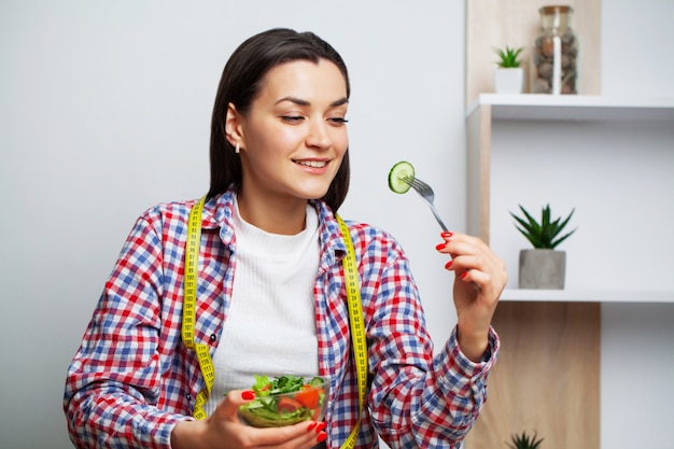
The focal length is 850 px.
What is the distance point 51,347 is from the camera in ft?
8.00

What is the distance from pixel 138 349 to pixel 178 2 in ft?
4.08

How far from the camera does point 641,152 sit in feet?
8.46

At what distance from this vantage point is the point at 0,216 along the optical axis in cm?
243

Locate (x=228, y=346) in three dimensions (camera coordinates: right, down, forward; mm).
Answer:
(-205, 231, 1619)

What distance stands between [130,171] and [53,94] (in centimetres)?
31

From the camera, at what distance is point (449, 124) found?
2520 millimetres

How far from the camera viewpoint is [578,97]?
2.29m

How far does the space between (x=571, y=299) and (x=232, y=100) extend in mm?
1096

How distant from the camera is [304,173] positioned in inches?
63.6

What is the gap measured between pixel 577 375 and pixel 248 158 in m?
1.33

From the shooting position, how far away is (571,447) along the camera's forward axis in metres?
2.52

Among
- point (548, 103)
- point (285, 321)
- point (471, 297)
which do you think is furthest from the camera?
point (548, 103)

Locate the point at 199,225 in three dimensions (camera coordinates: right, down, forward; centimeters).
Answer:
(-27, 0, 170)

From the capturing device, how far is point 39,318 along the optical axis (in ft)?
8.00

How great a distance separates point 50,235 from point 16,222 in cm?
10

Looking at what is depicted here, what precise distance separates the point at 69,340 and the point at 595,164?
1.63 meters

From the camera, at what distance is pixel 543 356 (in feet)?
8.31

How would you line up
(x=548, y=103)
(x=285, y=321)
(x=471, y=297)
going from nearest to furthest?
(x=471, y=297) → (x=285, y=321) → (x=548, y=103)

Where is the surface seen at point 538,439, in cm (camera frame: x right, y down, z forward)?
(59, 63, 251)

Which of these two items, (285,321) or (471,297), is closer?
(471,297)

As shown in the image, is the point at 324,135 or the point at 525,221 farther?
the point at 525,221

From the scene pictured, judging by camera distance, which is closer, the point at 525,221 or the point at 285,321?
the point at 285,321
